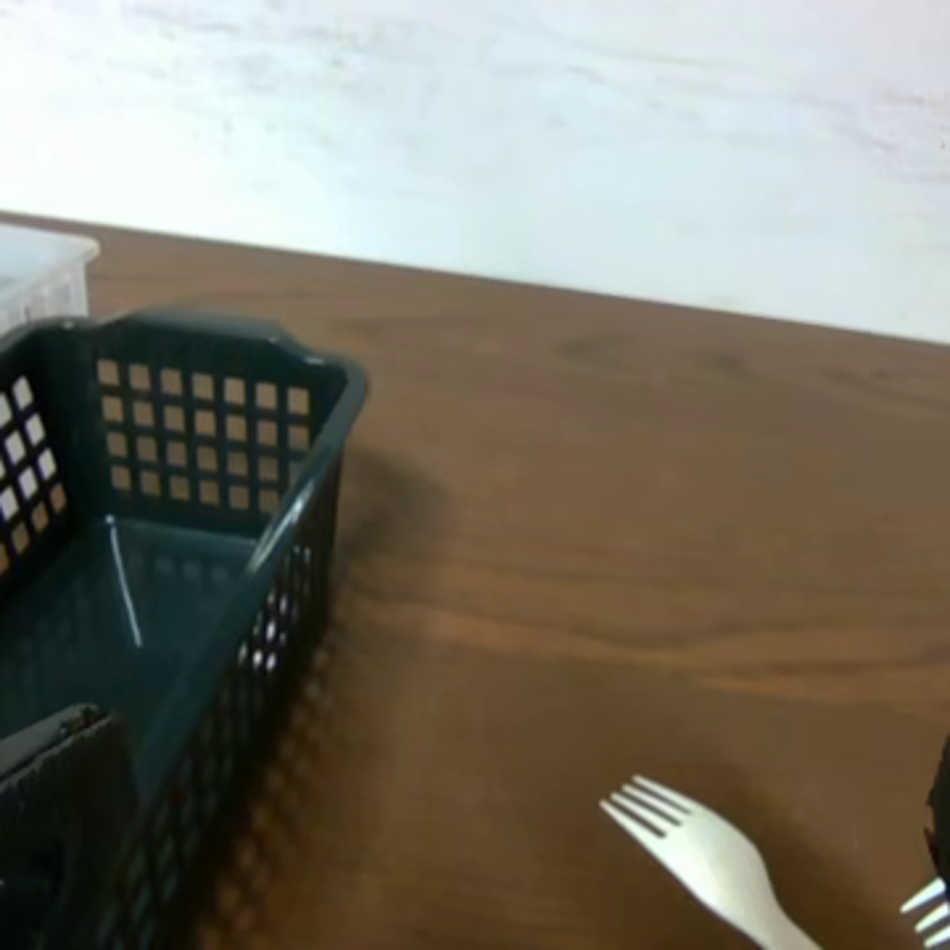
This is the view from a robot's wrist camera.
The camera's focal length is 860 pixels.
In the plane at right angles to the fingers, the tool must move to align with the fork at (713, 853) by 5.5 centimetres right and 13.5 centimetres down.
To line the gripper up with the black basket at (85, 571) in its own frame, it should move 16.8 centimetres left and 9.7 centimetres down.
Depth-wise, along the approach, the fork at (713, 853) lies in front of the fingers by 11.0 centimetres.
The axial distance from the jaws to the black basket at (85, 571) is 20.5 centimetres.
